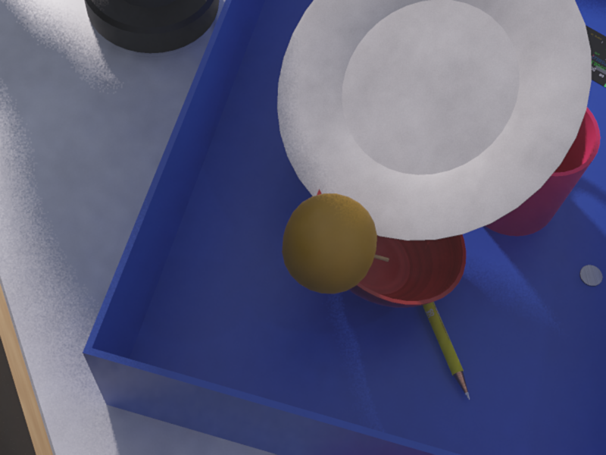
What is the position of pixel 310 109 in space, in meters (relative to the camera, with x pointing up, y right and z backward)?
(0.091, 0.006, -0.694)

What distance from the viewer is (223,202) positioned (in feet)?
2.441

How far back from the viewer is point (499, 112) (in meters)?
0.642

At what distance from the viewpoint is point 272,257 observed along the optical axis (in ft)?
2.378

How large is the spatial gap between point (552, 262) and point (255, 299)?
248mm

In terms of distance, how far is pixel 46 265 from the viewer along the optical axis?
2.333 ft

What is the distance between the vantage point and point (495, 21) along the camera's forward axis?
0.655 meters

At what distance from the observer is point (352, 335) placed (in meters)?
0.700

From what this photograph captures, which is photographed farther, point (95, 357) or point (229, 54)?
point (229, 54)

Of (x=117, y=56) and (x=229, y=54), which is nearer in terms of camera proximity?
(x=229, y=54)

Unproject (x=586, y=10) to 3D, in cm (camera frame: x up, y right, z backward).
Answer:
(20.9, 27.4, -86.6)

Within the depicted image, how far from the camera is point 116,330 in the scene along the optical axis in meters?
0.611

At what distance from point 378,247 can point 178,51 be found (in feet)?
0.869

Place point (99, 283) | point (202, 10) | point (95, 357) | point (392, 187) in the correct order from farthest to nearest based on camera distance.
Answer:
point (202, 10) → point (99, 283) → point (392, 187) → point (95, 357)

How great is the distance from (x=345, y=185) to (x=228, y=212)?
0.118 meters

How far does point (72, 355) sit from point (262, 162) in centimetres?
22.3

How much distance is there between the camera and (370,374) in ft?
2.252

